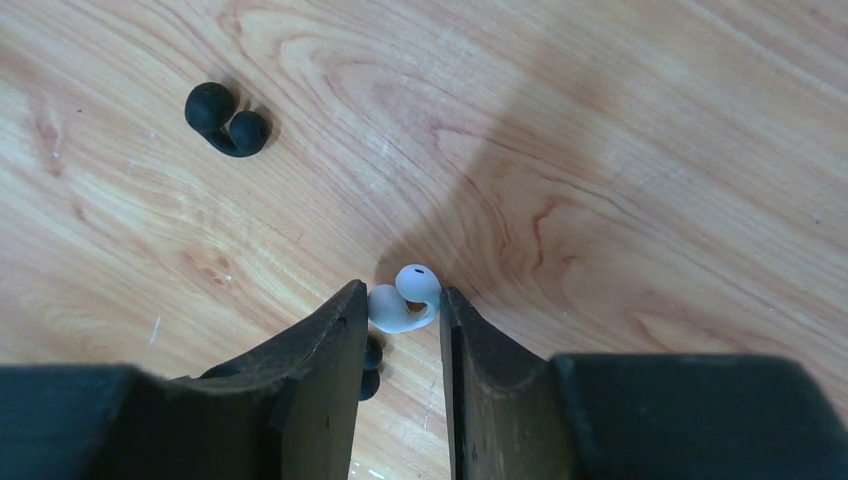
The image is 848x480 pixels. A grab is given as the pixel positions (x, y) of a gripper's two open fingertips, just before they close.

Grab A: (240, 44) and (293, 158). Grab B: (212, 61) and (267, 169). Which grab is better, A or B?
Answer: B

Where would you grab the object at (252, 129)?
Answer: [[207, 46], [263, 184]]

